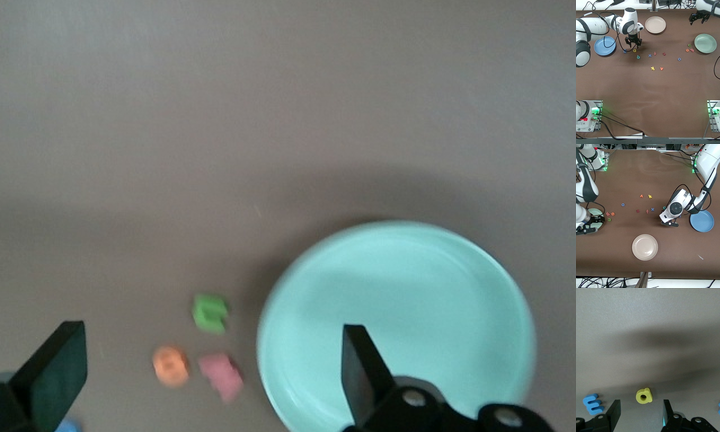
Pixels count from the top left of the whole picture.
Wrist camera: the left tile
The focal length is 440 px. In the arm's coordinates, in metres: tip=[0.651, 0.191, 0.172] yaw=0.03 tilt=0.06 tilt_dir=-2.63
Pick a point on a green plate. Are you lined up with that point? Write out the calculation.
Green plate: pixel (395, 321)
Spot straight below the gripper: (240, 222)
Gap right in the image ≈ 0.118 m
Gap up in the image ≈ -0.078 m
Image right, in the arm's axes = (cos(yaw), sin(yaw)) = (cos(0.03), sin(0.03)) = (1.000, 0.030)
Image up, in the arm's axes = (-sin(yaw), cos(yaw)) = (-0.030, 1.000)
Move = gap right · image right + gap up · image up = 0.118 · (1.000, 0.030) + (-0.078) · (-0.030, 1.000) = (0.120, -0.074) m
Target = tip + move = (0.651, 0.191) + (0.120, -0.074) = (0.771, 0.117) m
Length of the move = √(0.120² + (-0.074)²) = 0.141 m
Lined up (within 0.02 m)? 0.141 ≥ 0.02, so no
